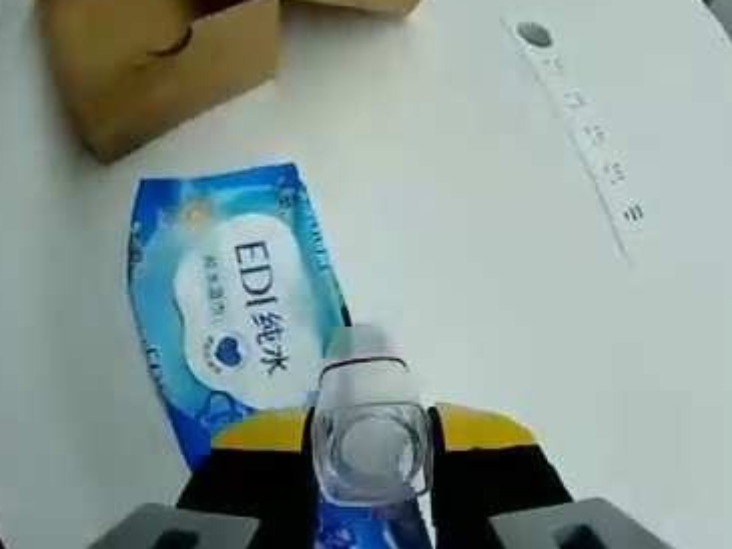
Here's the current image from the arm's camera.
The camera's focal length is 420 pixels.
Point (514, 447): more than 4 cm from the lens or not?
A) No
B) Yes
B
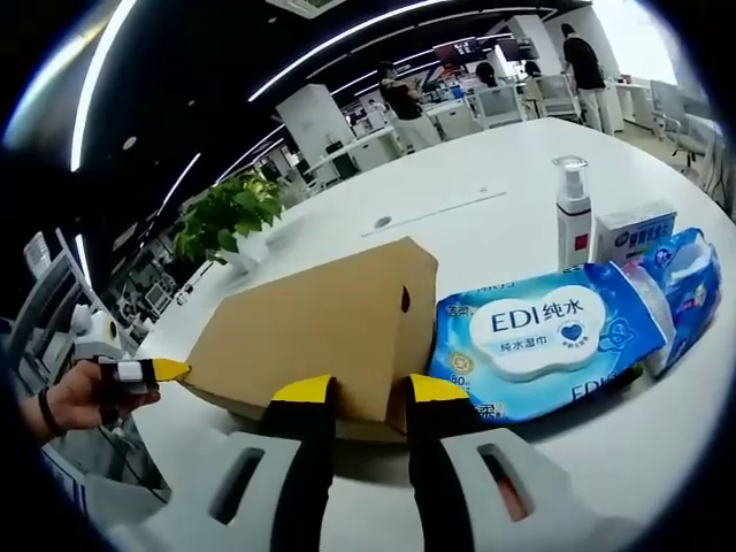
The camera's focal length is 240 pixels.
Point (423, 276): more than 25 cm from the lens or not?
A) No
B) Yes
A
